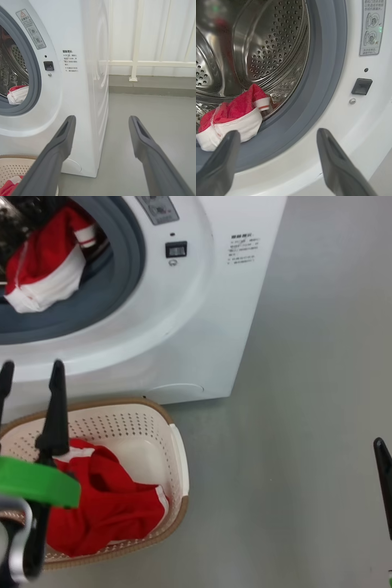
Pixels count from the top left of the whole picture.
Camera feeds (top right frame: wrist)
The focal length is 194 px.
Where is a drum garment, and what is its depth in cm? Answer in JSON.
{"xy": [232, 116], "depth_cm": 28.8}
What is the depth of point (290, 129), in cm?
26.6
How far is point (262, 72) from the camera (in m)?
0.572
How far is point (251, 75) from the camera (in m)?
0.576
